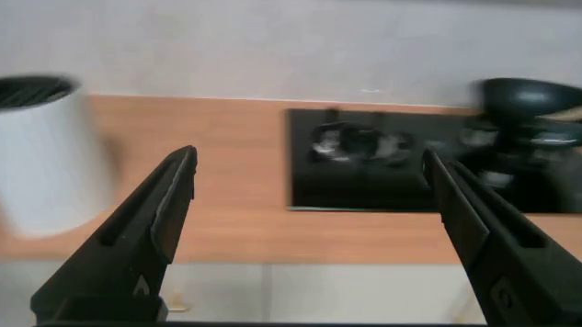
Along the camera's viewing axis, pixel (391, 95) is 929 mm out.
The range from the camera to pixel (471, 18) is 800 mm.
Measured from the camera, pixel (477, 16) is 798 mm away.
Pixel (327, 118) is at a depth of 784 mm.
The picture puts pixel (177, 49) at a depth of 823 mm.
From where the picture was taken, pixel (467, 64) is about 883 mm away.
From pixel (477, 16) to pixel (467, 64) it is 133 mm.
